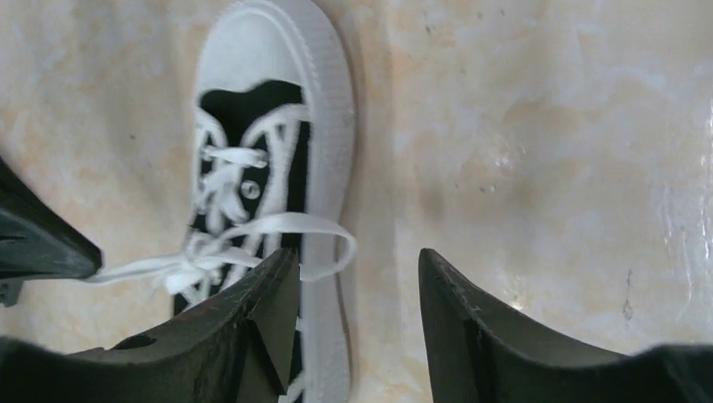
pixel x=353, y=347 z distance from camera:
10.1 inches
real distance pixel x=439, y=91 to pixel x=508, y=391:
6.9 inches
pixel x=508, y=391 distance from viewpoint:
2.2 inches
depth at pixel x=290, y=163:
7.8 inches
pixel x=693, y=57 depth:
6.3 inches
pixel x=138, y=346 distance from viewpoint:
2.7 inches
